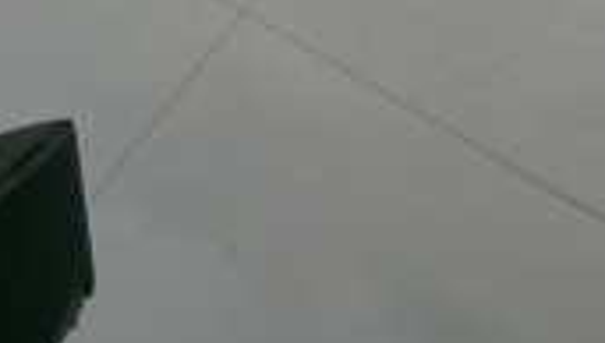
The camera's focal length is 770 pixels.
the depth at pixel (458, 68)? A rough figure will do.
approx. 7 inches

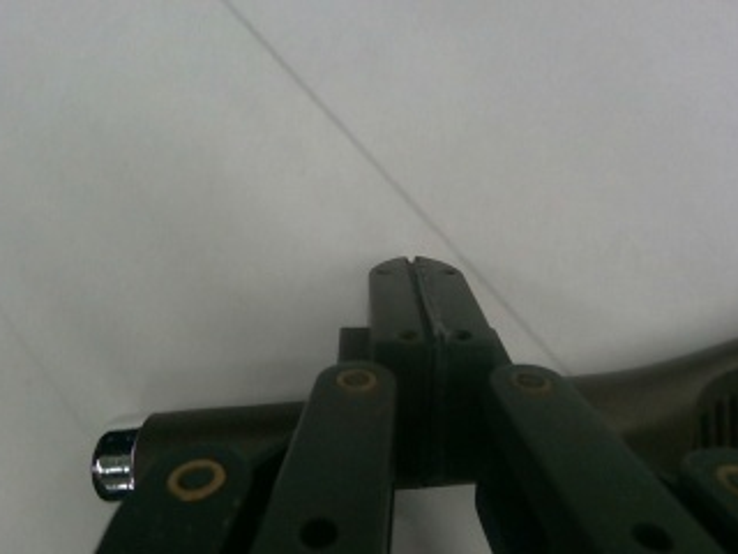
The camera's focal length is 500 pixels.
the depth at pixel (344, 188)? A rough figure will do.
approx. 5 inches

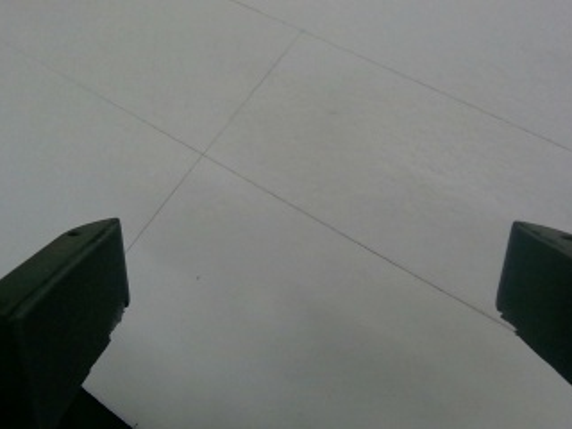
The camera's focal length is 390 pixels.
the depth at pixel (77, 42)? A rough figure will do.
approx. 9 inches

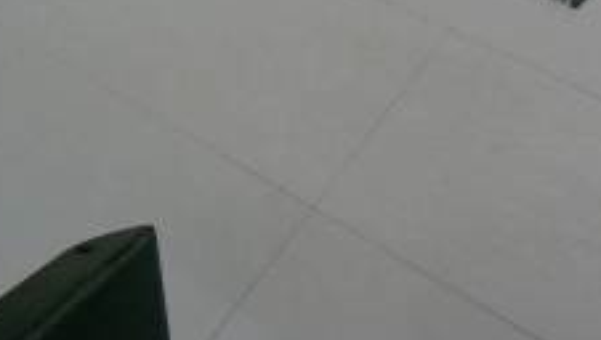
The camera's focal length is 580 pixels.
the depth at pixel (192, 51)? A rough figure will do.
approx. 10 inches

